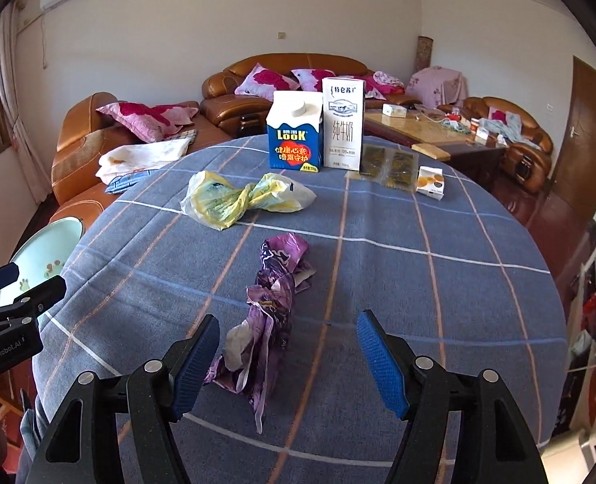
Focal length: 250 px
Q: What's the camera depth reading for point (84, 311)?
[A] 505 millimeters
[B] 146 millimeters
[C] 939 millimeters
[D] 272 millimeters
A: B
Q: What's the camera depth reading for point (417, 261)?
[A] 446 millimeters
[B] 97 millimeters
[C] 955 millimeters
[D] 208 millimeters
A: D
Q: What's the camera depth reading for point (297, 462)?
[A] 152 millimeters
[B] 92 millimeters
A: B
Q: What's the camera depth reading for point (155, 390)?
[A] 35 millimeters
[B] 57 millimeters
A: B
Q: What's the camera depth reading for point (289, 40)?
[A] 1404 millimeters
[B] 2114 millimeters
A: B
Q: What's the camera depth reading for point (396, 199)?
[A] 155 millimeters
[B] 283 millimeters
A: B
